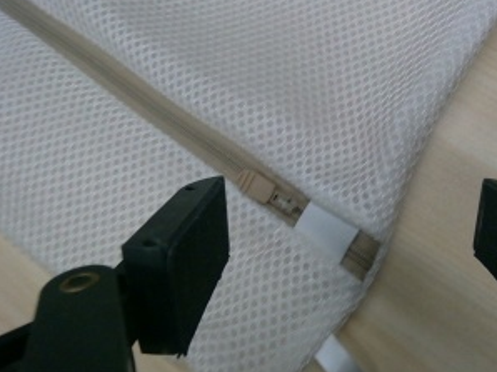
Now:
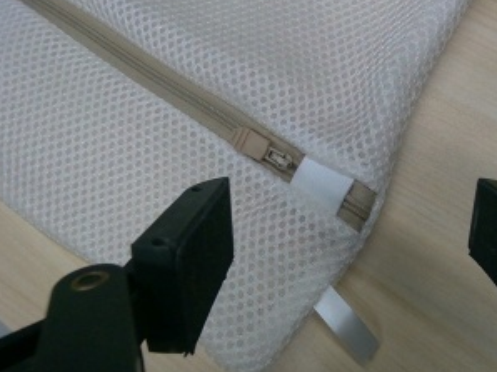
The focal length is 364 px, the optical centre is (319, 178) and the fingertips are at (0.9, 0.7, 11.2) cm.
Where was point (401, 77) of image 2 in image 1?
[408, 129]
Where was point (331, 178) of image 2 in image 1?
[336, 226]
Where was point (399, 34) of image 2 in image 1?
[407, 84]
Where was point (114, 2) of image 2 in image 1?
[123, 37]
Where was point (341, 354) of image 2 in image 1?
out of view
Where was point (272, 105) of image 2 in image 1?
[279, 149]
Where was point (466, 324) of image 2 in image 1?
out of view
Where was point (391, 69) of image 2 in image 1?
[399, 120]
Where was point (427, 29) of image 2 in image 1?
[436, 82]
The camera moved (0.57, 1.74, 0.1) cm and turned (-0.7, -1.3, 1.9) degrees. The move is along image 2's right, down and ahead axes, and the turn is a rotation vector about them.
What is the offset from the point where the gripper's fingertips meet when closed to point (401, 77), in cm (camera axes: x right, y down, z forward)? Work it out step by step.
Same point in image 1: (408, 129)
Lens distortion: small
With the camera's turn undone = (408, 129) rotated by (0.7, 1.3, -1.9) degrees = (415, 121)
Disparity in y = 121 - 77 = 44 px
Pixels from centre = 121 - 178 = -57 px
Depth = (focal length * move down - pixels from centre * move ahead) / disparity = (364 * 1.74 - (-57) * 0.1) / 44 = (633.36 - (-5.7)) / 44 = 639.06 / 44 = 14.5 cm
Right of the camera = (x - centre x) * depth / focal length = (401 - 319) * 14.5 / 364 = 3.3 cm
Down from the camera = (y - centre y) * depth / focal length = (77 - 178) * 14.5 / 364 = -4.0 cm
From the fingertips = (right, down, depth) - fingertips = (3.3, -4.0, 14.5) - (0.9, 0.7, 11.2) = (2.4, -4.7, 3.3) cm
Between the fingers? no
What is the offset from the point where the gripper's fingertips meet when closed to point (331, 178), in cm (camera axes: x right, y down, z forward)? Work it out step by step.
Same point in image 1: (336, 226)
Lens distortion: small
With the camera's turn undone = (336, 226) rotated by (0.7, 1.3, -1.9) degrees = (346, 221)
Disparity in y = 221 - 178 = 43 px
Pixels from centre = 221 - 178 = 43 px
Depth = (focal length * move down - pixels from centre * move ahead) / disparity = (364 * 1.74 - 43 * 0.1) / 43 = (633.36 - 4.3) / 43 = 629.06 / 43 = 14.6 cm
Right of the camera = (x - centre x) * depth / focal length = (331 - 319) * 14.6 / 364 = 0.5 cm
Down from the camera = (y - centre y) * depth / focal length = (178 - 178) * 14.6 / 364 = 0.0 cm
From the fingertips = (right, down, depth) - fingertips = (0.5, 0.0, 14.6) - (0.9, 0.7, 11.2) = (-0.4, -0.7, 3.4) cm
Between the fingers? no
